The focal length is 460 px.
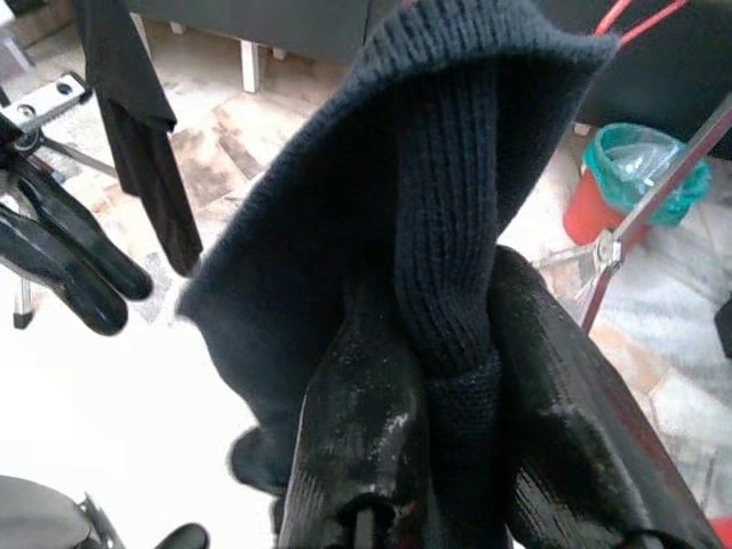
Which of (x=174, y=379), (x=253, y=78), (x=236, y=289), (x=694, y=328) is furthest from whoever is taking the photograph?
(x=253, y=78)

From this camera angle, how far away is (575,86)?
0.196 ft

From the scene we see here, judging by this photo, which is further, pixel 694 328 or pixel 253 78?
pixel 253 78

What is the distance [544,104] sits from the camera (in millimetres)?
61

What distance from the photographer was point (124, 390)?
80.4cm

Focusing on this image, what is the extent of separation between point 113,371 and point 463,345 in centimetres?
91.0

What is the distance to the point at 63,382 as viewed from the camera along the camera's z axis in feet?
2.624

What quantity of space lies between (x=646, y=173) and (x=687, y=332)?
0.372 meters

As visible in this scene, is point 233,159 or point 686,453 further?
point 233,159

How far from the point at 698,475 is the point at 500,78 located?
3.515 ft

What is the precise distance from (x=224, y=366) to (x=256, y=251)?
4.4cm

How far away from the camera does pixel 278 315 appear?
0.315 ft

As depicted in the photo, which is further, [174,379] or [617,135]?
[617,135]

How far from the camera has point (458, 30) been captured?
0.054m

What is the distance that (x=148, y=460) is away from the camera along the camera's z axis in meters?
0.743

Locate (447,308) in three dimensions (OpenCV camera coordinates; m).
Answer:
(0.011, 0.005, 0.061)

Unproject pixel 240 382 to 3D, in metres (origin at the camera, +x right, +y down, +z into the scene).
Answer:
(-0.032, 0.029, 0.116)

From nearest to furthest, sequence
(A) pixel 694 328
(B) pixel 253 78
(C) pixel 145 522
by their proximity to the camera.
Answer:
(C) pixel 145 522 → (A) pixel 694 328 → (B) pixel 253 78

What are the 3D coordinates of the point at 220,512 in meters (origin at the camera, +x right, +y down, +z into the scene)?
(-0.230, 0.383, 0.717)

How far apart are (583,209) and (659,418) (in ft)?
1.522

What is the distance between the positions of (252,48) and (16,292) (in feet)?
2.792

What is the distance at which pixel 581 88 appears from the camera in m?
0.061

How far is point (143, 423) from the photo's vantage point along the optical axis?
0.776 metres
